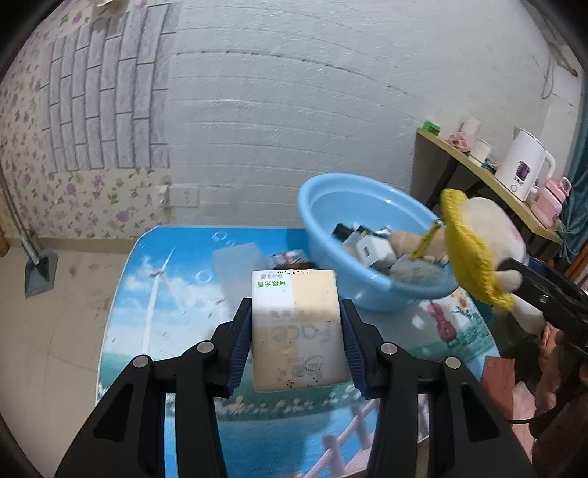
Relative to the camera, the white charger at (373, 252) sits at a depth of 26.6 centimeters.
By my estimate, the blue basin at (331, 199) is 35.4 centimeters from the camera.
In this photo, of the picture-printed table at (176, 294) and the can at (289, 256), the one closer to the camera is the picture-printed table.
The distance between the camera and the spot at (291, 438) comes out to 15.1 centimeters.
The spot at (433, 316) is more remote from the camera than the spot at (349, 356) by 20.1 centimeters.
